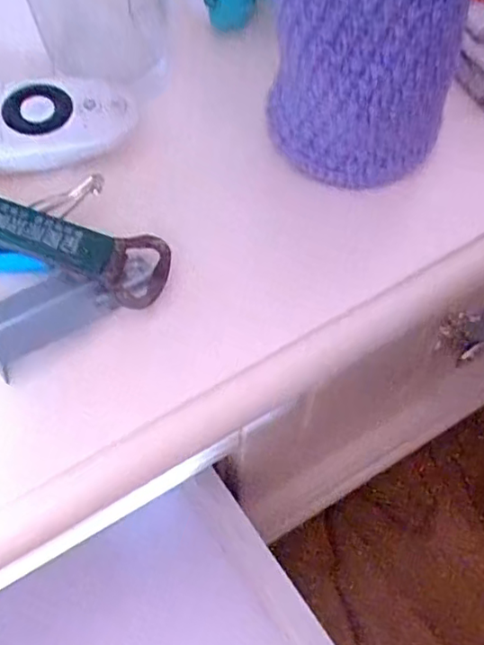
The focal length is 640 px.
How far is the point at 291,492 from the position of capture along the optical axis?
21.80 inches

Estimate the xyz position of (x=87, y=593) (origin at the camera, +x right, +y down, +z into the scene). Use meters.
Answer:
(-0.119, 0.208, 0.458)

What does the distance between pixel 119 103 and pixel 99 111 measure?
11 mm

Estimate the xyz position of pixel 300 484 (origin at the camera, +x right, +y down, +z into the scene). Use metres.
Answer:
(0.052, 0.145, 0.553)

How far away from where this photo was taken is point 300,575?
0.662 m

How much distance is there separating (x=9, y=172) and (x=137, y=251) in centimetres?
7.6

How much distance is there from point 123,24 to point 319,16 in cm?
10.0

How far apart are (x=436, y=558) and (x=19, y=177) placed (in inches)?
23.30

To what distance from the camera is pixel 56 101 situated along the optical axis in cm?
33.4

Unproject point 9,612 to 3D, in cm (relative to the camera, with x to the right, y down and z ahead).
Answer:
(-18.0, 22.3, 45.6)

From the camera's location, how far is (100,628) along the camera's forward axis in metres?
0.459

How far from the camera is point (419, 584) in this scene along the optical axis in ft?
2.208

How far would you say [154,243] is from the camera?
0.302m

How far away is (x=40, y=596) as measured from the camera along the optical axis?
458 mm

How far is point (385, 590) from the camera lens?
2.176 feet

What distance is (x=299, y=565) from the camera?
665 mm
